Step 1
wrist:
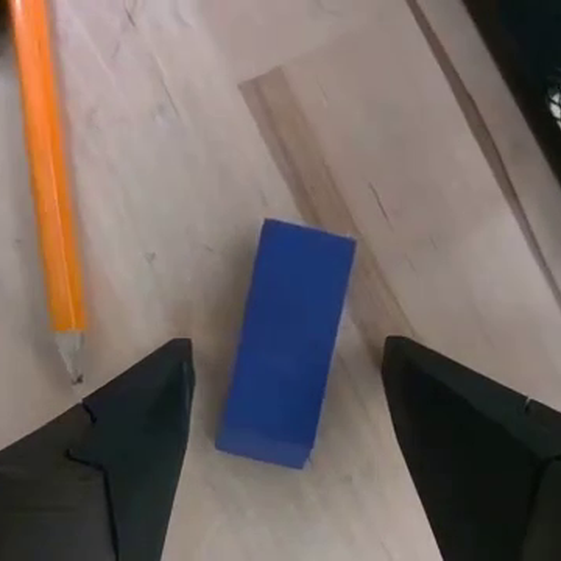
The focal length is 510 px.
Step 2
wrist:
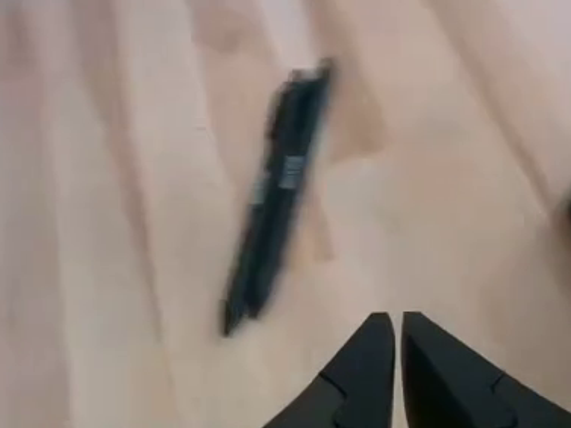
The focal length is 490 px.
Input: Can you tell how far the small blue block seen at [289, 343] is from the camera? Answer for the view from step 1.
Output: About 0.100 m.
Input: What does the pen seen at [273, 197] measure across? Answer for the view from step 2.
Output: About 0.023 m.
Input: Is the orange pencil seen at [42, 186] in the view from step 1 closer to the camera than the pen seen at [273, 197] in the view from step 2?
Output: Yes.
